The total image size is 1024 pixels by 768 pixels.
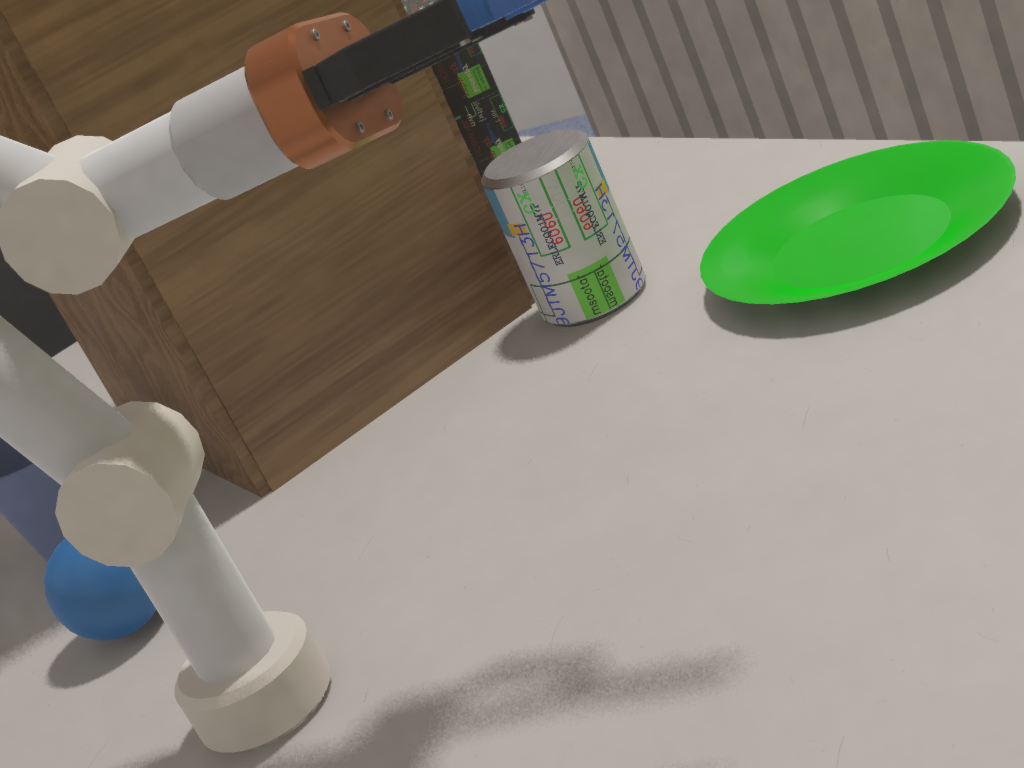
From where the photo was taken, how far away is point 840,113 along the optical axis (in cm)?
145.6

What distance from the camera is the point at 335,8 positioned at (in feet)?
3.208

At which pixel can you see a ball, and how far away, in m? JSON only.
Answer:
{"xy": [94, 595], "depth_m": 0.876}

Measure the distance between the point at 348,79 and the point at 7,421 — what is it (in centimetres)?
22.5

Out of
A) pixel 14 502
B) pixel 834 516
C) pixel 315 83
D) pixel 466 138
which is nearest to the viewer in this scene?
pixel 315 83

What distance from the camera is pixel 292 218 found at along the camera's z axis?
0.983 meters

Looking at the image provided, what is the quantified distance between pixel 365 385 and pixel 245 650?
304 millimetres

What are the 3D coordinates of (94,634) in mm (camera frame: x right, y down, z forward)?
(-234, 140, 891)

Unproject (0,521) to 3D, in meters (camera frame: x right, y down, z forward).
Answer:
(-0.370, 0.099, 1.150)

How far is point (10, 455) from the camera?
105.6cm

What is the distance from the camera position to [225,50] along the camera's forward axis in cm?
94.3

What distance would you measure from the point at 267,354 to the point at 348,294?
0.066m

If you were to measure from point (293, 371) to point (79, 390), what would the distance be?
11.59 inches

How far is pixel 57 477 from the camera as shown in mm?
712

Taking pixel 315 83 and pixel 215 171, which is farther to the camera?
pixel 215 171

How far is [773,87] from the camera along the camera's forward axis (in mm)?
1505

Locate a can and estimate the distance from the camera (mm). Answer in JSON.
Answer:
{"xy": [564, 228], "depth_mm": 996}

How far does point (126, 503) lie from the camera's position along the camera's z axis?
0.702m
